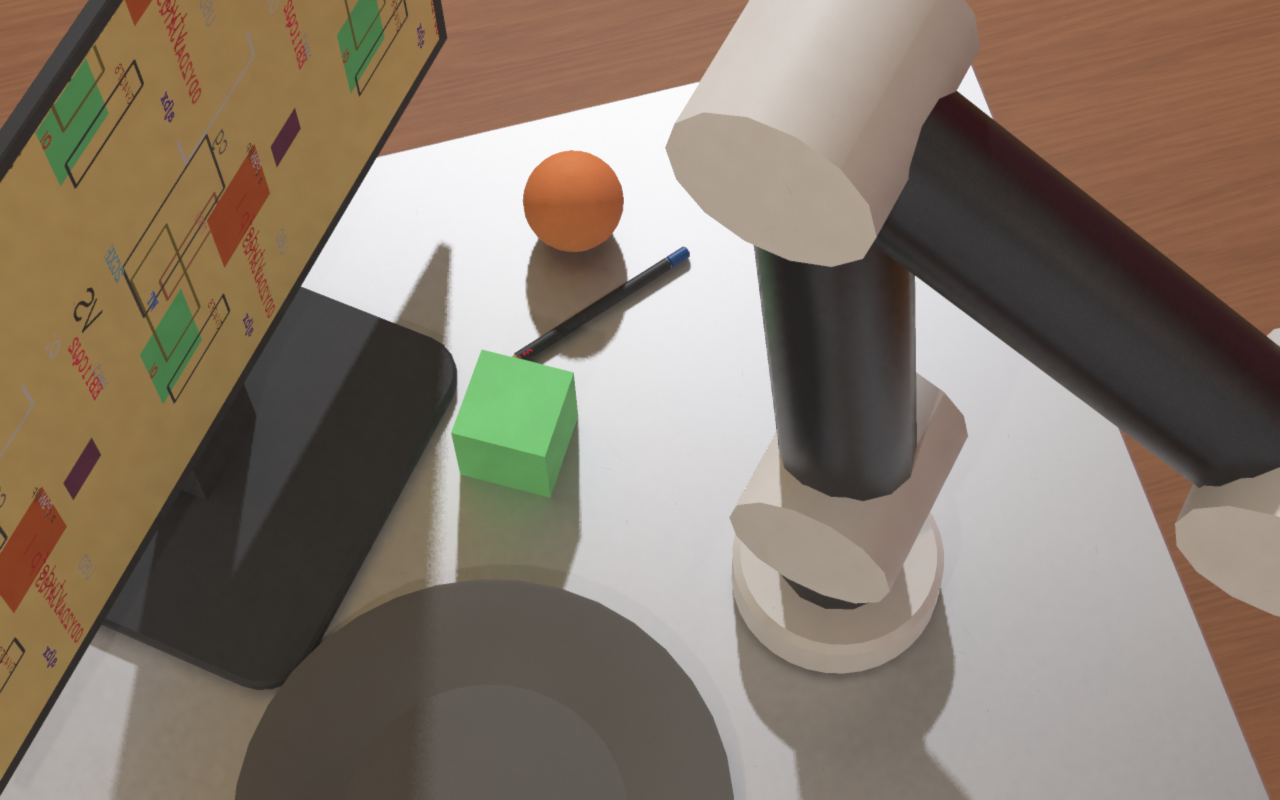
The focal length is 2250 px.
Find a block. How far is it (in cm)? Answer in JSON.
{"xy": [515, 423], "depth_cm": 117.3}
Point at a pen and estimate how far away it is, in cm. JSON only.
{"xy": [602, 304], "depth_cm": 125.5}
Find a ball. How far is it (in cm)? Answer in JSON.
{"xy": [573, 201], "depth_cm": 123.2}
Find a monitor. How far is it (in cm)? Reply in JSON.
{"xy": [163, 326], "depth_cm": 104.4}
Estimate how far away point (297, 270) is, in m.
1.175
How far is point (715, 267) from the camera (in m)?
1.272
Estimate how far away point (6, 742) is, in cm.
105.0
